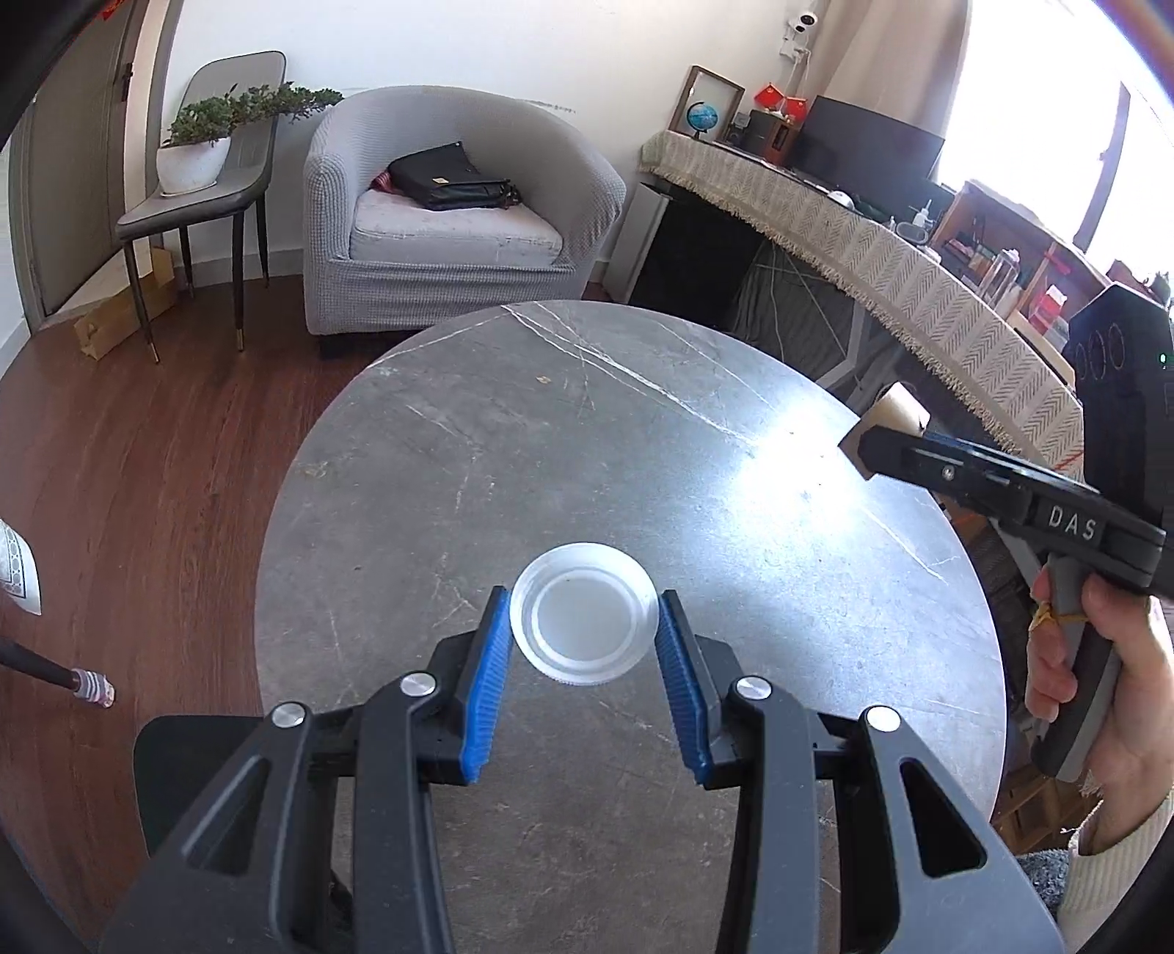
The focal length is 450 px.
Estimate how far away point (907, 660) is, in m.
0.197
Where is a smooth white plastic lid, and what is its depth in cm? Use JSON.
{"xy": [585, 610], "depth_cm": 12.0}
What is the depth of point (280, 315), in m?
1.045
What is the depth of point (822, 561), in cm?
23.0
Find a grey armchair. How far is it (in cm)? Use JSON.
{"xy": [389, 263], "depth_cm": 79.5}
